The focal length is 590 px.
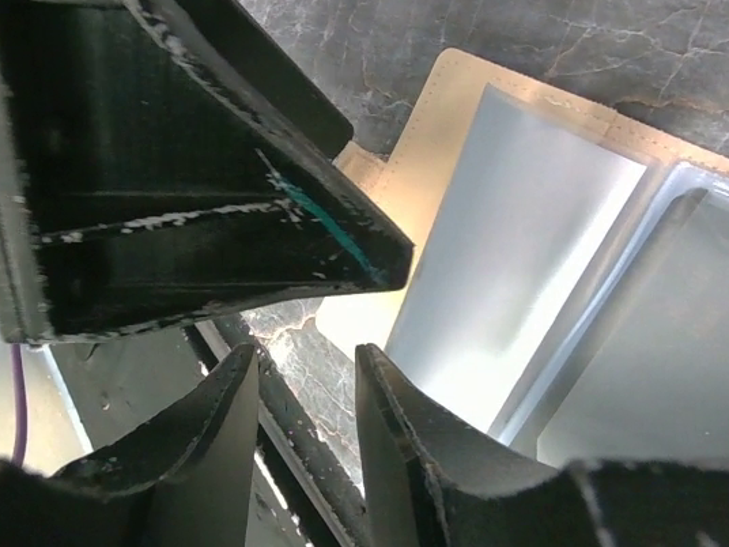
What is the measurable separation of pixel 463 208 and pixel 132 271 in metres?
0.10

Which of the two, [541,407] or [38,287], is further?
[541,407]

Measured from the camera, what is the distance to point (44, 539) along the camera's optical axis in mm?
36

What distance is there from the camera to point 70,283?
0.11 m

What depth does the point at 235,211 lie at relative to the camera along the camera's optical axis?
0.386ft

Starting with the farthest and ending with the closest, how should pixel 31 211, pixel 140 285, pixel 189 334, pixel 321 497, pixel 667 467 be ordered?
pixel 189 334 > pixel 321 497 > pixel 140 285 > pixel 31 211 > pixel 667 467

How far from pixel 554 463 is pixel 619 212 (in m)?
0.07

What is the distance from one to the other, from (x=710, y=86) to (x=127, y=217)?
5.56 inches

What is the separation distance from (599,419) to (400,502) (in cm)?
11.0

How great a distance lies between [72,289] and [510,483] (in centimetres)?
8.9

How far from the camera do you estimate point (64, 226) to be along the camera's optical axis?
0.10 meters

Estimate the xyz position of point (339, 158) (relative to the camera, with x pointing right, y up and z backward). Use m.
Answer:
(-0.010, 0.044, -0.226)

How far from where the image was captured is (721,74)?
0.15 meters

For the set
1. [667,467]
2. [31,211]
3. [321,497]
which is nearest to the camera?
[667,467]

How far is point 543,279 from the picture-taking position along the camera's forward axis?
17.2cm

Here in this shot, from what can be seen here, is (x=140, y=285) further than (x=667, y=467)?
Yes

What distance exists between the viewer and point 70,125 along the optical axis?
0.334 ft

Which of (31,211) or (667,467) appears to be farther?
(31,211)

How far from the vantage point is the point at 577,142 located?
0.17m

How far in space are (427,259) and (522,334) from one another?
0.122 feet

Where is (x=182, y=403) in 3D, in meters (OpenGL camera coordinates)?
(-0.031, -0.022, -0.098)

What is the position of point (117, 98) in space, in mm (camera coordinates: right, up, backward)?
(-44, 31, -102)

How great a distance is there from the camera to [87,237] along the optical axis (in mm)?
104
